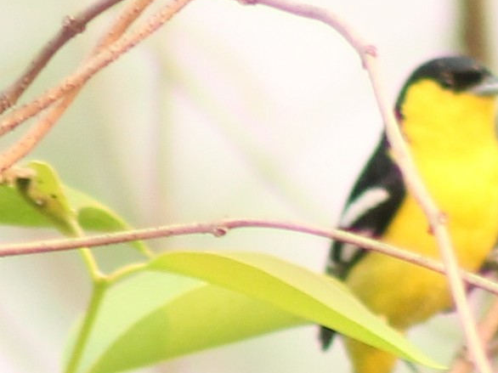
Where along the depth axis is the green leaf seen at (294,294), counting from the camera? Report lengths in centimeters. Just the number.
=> 54.1
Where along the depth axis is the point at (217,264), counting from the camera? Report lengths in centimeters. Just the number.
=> 54.7
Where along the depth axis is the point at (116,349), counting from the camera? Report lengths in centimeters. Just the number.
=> 59.8
